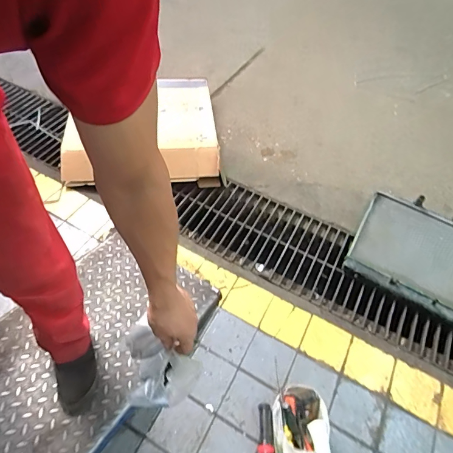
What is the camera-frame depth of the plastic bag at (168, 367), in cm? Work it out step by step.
Edge pixels: (146, 314), (146, 407)
True span parallel to the image plane ≈ 17.5 cm
Span in pixels = 407 - 314 = 93 px
Focal length ≈ 360 px
Distance = focal length × true span / span in pixels = 360 × 17.5 / 93 = 67.7 cm
